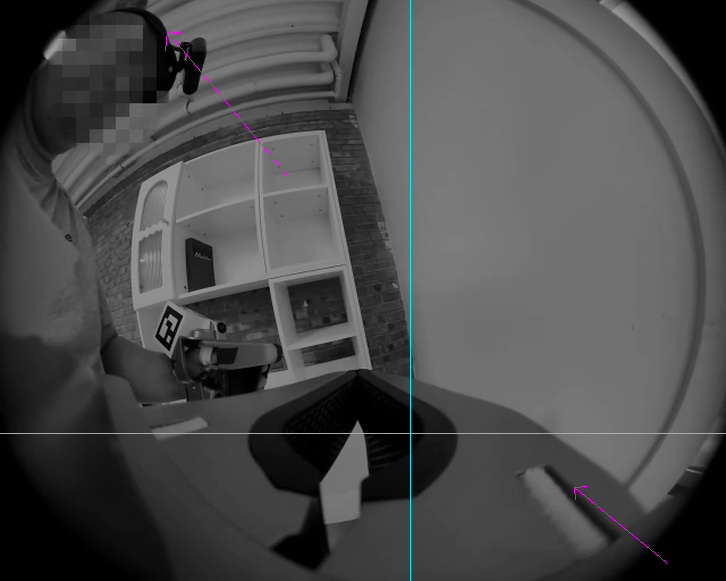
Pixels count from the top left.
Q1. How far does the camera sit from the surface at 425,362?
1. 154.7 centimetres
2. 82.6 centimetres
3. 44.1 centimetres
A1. 2. 82.6 centimetres

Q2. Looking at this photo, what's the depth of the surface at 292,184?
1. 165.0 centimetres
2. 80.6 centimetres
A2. 2. 80.6 centimetres

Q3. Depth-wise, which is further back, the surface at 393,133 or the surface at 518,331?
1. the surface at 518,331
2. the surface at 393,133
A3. 2. the surface at 393,133

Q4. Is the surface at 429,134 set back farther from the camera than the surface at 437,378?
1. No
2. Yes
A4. 1. No

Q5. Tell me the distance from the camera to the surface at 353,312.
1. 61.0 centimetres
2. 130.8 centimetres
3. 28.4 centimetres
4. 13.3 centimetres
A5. 1. 61.0 centimetres

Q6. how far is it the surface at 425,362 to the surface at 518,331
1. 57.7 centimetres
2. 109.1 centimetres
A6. 1. 57.7 centimetres

